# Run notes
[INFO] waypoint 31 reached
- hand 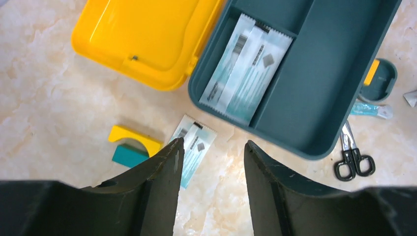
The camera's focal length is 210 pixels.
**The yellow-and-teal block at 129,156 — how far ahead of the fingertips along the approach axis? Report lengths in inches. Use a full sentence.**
For the fingertips to be even with the yellow-and-teal block at 129,156, the arm must advance 2.9in.

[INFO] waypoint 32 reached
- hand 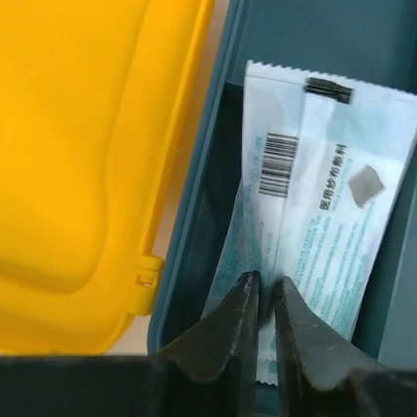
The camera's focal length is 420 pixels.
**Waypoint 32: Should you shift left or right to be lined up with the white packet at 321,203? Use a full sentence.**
Relative to the end effector, the white packet at 321,203 falls on the right.

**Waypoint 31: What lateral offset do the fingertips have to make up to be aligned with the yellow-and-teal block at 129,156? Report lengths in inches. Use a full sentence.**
The side-to-side move that centers the gripper on the yellow-and-teal block at 129,156 is 4.7in to the left.

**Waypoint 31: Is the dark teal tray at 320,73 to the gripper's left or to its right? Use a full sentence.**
The dark teal tray at 320,73 is positioned to the gripper's right.

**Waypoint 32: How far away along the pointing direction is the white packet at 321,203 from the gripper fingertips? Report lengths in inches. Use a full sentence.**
Along the gripper's pointing direction, the white packet at 321,203 lies ahead of the fingertips by 0.6in.

